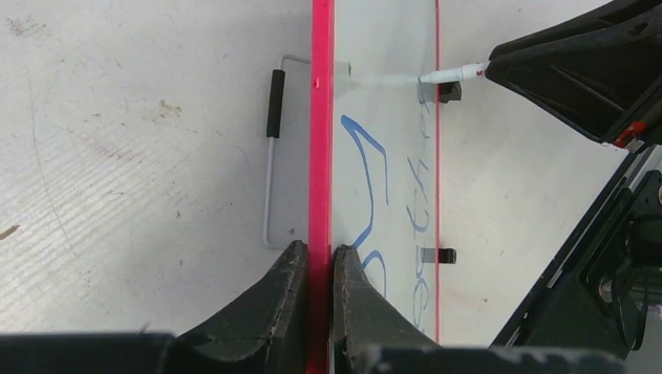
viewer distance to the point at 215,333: 7.7 cm
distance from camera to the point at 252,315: 8.6 cm
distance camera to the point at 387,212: 20.9 cm
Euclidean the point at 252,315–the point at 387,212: 13.1 cm
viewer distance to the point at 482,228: 44.0 cm
